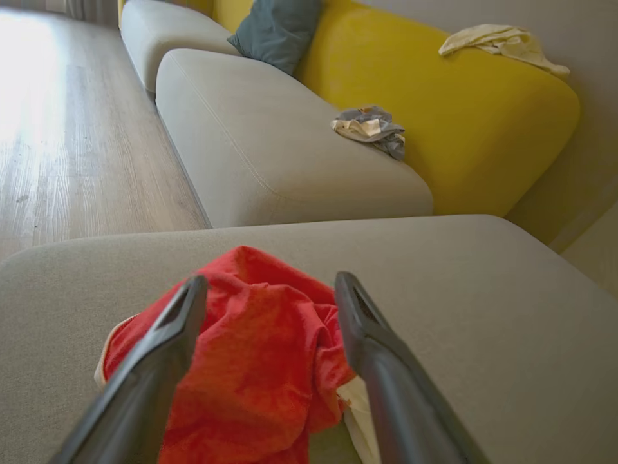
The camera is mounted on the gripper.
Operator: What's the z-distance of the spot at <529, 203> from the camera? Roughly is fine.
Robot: About 96 centimetres
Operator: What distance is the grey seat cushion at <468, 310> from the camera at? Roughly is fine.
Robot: About 49 centimetres
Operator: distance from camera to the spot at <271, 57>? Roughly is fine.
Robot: About 122 centimetres
